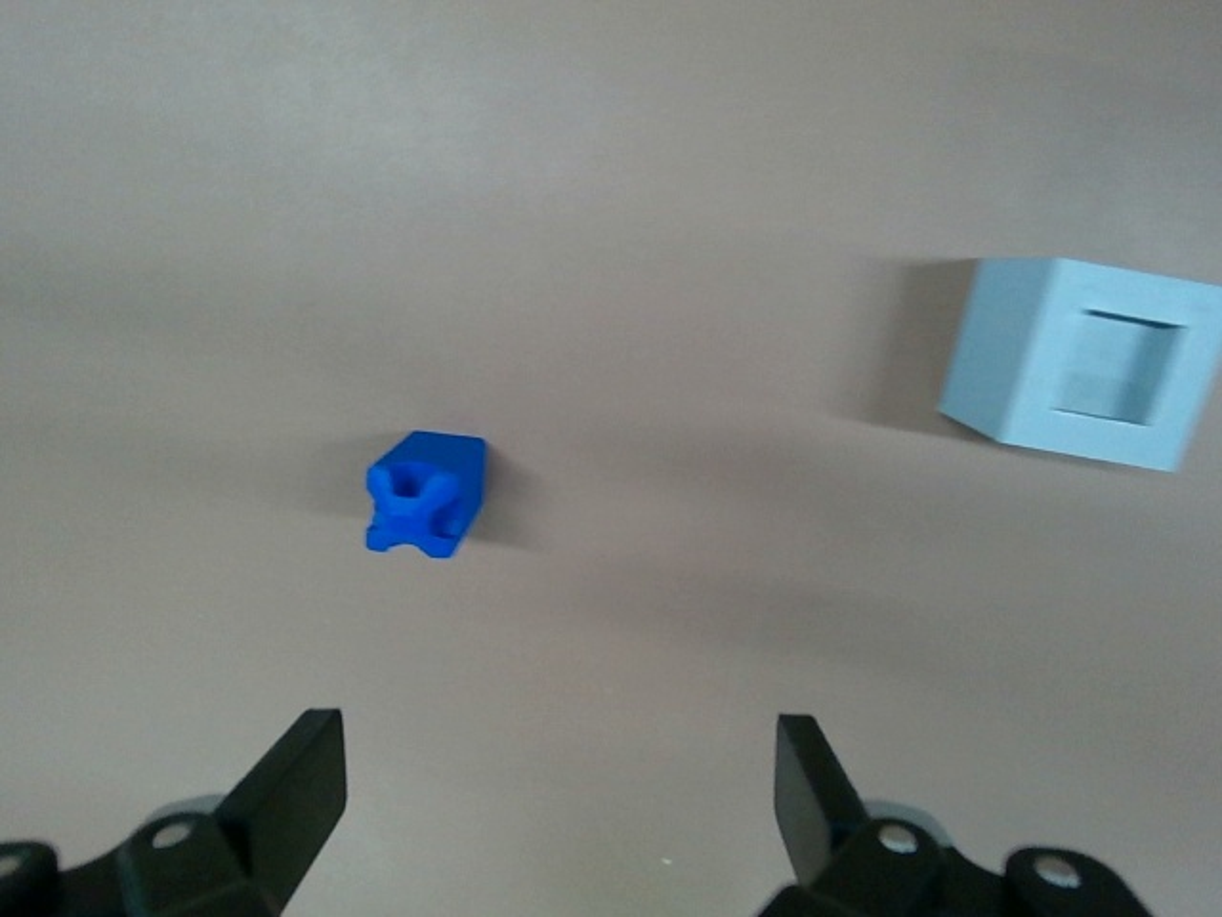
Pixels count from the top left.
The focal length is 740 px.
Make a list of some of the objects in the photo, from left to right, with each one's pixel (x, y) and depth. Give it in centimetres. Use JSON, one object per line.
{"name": "blue plastic block", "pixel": [426, 491], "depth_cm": 36.5}
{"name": "blue plastic block", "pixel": [1087, 360], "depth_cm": 36.9}

